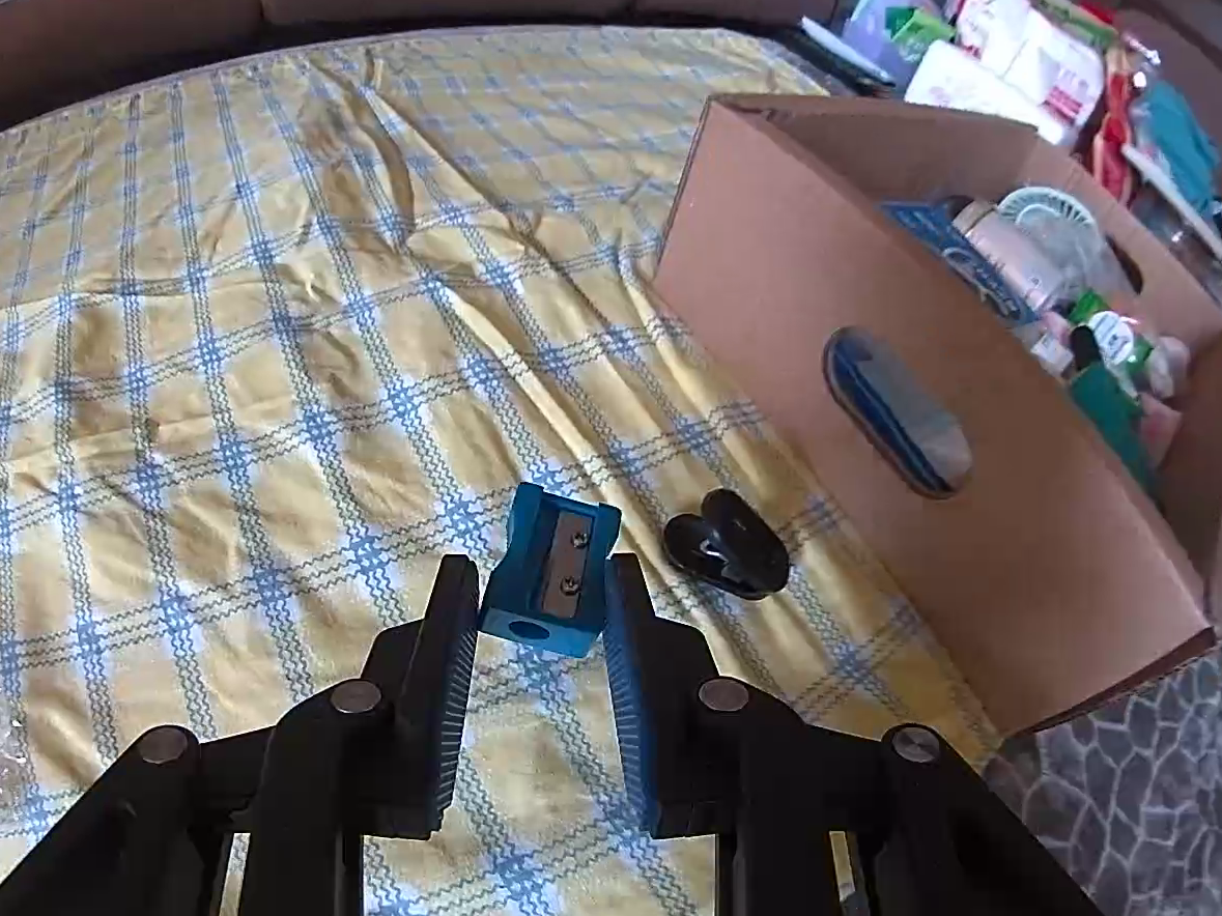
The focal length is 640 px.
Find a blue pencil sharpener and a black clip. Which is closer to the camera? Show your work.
Blue pencil sharpener: at (552, 582), depth: about 12.4 cm
Black clip: at (729, 543), depth: about 17.2 cm
Depths: 12.4 < 17.2
Closer to the camera: blue pencil sharpener
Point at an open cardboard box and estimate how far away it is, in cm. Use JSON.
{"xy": [957, 494], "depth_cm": 16.1}
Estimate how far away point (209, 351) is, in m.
0.21
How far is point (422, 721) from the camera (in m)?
0.07
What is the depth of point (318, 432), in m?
0.19
